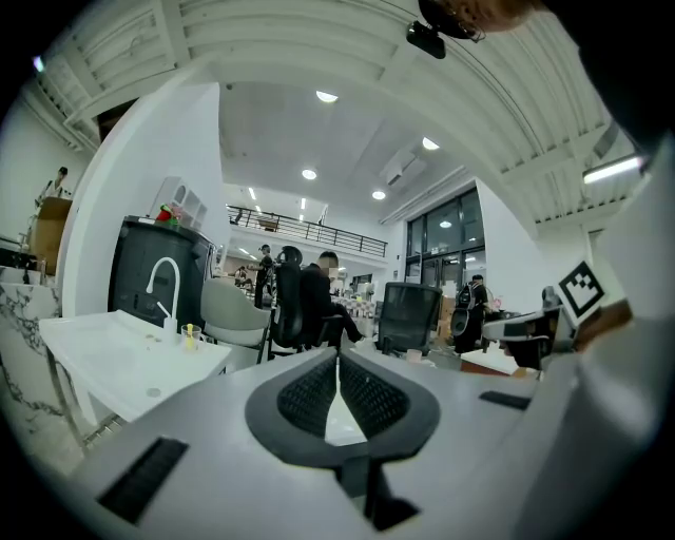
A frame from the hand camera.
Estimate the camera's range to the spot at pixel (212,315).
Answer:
Approx. 74.7 cm.
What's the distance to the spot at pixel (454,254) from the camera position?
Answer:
Approx. 434.6 cm.
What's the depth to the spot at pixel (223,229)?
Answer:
Approx. 360.2 cm.
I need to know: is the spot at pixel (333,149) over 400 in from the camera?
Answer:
No.
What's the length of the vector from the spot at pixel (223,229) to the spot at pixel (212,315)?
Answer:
Approx. 388.8 cm.
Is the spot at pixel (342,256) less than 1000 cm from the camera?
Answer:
Yes.
